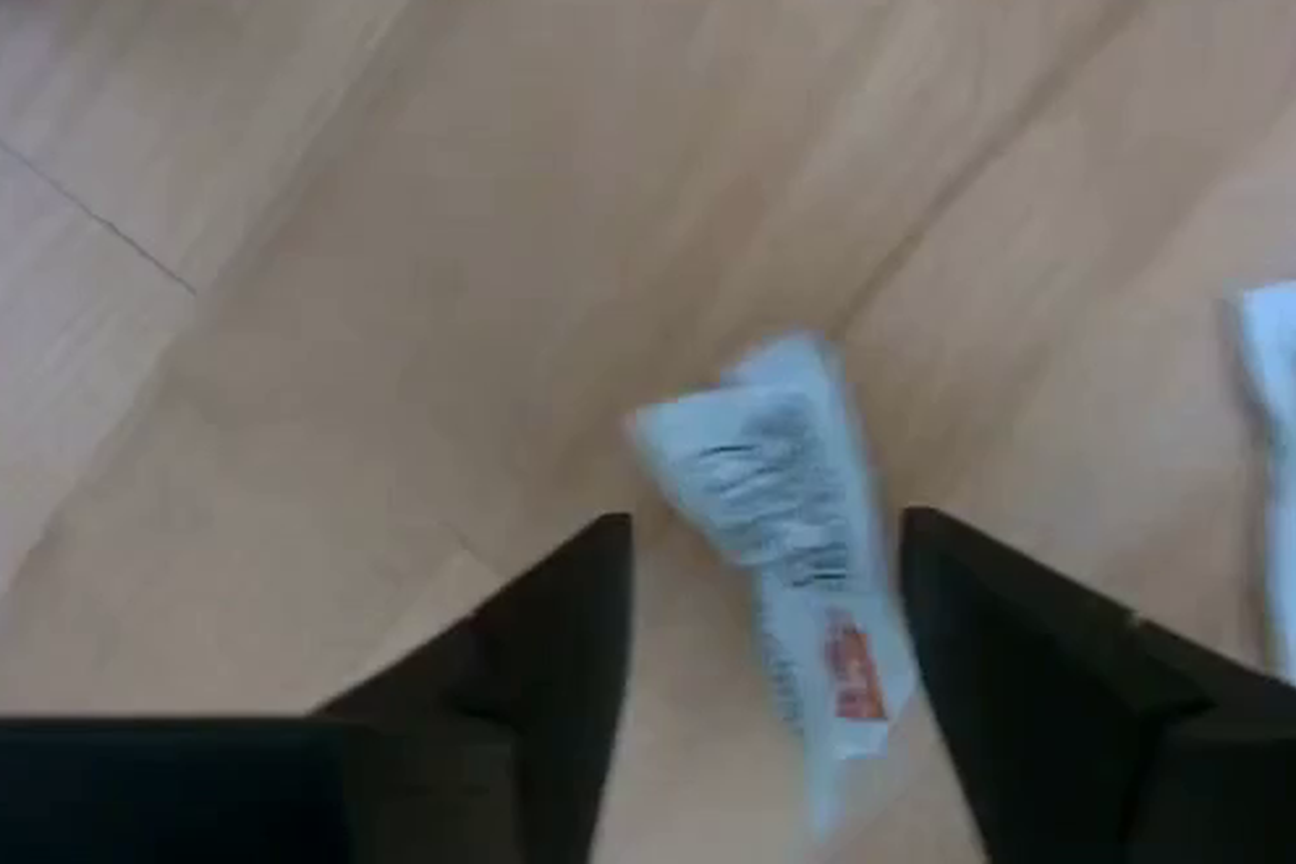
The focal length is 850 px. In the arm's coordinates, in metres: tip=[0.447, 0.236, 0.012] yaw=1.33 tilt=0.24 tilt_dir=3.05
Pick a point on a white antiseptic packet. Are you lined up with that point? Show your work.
White antiseptic packet: pixel (750, 446)
Going straight down, the gripper lands at: (764, 544)
Gap right in the image ≈ -0.002 m
Gap up in the image ≈ 0.013 m
Image right, in the arm's axes = (cos(yaw), sin(yaw)) = (cos(1.33), sin(1.33)) = (0.238, 0.971)
Image up, in the arm's axes = (-sin(yaw), cos(yaw)) = (-0.971, 0.238)
Move = gap right × image right + gap up × image up = -0.002 × (0.238, 0.971) + 0.013 × (-0.971, 0.238) = (-0.013, 0.001) m
New position = tip + move = (0.447, 0.236) + (-0.013, 0.001) = (0.434, 0.237) m
Distance to move = √((-0.013)² + 0.001²) = 0.013 m
Lined up (within 0.02 m)? 0.013 < 0.02, so yes
